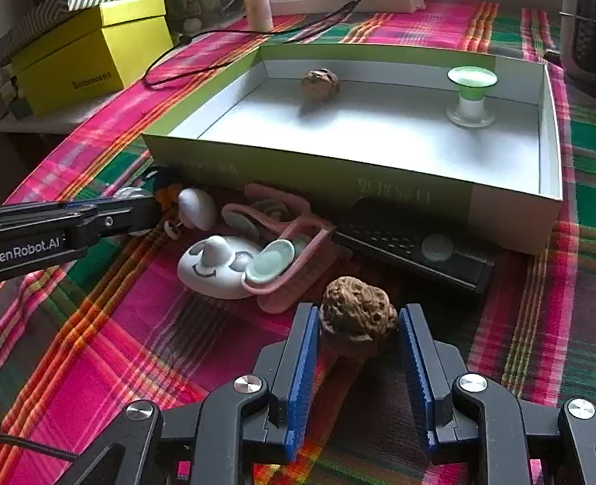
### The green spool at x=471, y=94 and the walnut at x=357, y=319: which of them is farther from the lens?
green spool

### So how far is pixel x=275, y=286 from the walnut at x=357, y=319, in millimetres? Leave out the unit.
38

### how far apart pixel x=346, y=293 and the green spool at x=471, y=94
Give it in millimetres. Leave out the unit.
158

